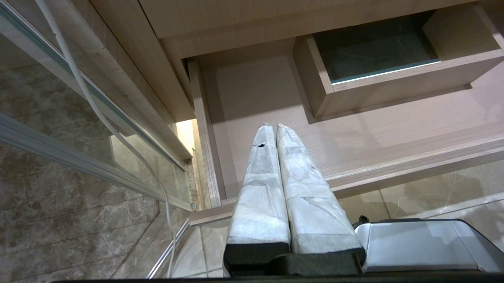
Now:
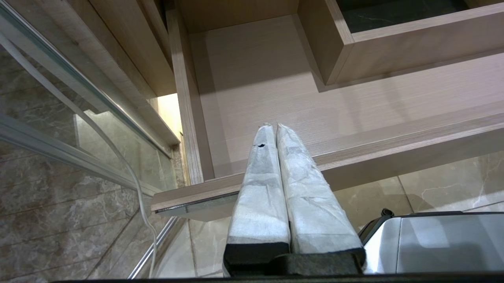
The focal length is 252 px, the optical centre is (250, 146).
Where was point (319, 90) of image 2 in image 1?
[309, 122]
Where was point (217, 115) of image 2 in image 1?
[226, 140]
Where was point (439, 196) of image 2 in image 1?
[412, 204]
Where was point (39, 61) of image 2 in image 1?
[107, 116]
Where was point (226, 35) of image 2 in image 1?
[233, 72]
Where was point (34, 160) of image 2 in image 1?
[67, 171]
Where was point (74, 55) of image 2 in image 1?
[124, 105]
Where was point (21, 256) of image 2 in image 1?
[61, 252]
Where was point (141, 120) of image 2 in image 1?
[164, 143]
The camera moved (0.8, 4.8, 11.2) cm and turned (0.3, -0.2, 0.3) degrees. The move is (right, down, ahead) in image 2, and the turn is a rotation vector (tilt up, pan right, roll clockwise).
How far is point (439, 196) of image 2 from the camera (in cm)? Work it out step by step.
Same point in image 1: (412, 204)
Lens distortion: small
With the camera's turn undone = (412, 204) rotated by (-0.3, 0.2, -0.3) degrees = (414, 205)
Shift in x = 414 - 439 = -25 px
Pixels from centre = 414 - 250 = 164 px
Depth = (focal length * move right - pixels from centre * move ahead) / shift = (252 * 0.8 - 164 * 11.2) / (-25) = (201.6 - 1836.8) / (-25) = -1635.2 / (-25) = 65.4 cm
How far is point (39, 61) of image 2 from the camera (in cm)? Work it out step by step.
Same point in image 1: (107, 116)
Lens distortion: small
With the camera's turn undone = (107, 116) rotated by (-0.3, 0.2, -0.3) degrees = (108, 118)
Shift in x = 108 - 39 = 69 px
Pixels from centre = 108 - 250 = -142 px
Depth = (focal length * move right - pixels from centre * move ahead) / shift = (252 * 0.8 - (-142) * 11.2) / 69 = (201.6 - (-1590.4)) / 69 = 1792 / 69 = 26.0 cm
